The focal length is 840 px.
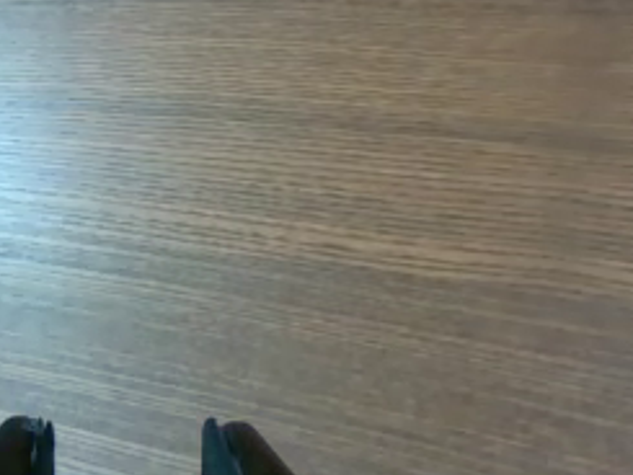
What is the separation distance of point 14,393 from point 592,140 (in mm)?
244

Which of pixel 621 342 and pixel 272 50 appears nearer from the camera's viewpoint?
pixel 621 342

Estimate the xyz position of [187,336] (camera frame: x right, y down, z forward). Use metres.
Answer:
(-0.052, 0.039, 0.335)

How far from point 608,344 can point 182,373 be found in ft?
0.495

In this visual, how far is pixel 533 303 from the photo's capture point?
0.319 metres

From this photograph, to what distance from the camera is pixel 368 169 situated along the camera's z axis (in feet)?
1.080

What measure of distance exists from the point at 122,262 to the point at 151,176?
3.7 centimetres

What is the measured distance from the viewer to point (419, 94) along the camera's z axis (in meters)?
0.328

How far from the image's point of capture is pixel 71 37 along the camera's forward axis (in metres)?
0.350

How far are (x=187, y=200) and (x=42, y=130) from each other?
0.242 ft

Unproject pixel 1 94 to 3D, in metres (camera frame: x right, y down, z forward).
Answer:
(-0.140, -0.063, 0.353)

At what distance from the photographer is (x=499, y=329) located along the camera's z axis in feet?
1.048

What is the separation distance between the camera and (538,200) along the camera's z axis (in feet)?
1.051

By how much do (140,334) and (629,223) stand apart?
0.181 meters

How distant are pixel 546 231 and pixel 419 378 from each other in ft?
0.224

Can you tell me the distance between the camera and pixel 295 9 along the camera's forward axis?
0.337 metres

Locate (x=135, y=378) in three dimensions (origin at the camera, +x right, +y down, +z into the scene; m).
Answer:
(-0.073, 0.057, 0.336)

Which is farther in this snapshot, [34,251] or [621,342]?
[34,251]

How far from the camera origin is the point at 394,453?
32.2 cm

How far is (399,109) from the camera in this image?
32.9cm

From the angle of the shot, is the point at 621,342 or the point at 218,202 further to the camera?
the point at 218,202
